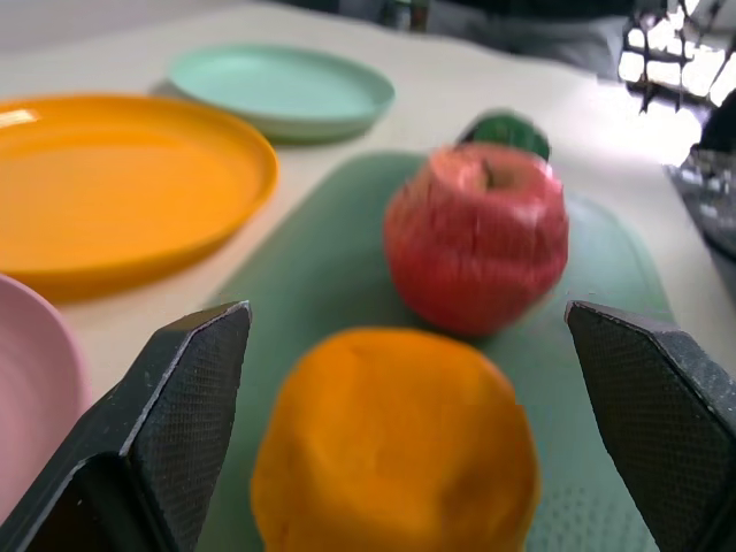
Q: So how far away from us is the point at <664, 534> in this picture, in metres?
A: 0.068 metres.
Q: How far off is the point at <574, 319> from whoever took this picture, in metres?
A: Close to 0.098 metres.
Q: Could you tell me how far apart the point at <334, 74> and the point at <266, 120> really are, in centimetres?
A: 17.3 centimetres
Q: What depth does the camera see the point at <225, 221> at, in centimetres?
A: The point at <225, 221> sits about 24.0 centimetres away.
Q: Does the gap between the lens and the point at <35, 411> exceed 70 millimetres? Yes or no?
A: yes
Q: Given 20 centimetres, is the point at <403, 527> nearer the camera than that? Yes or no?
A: yes
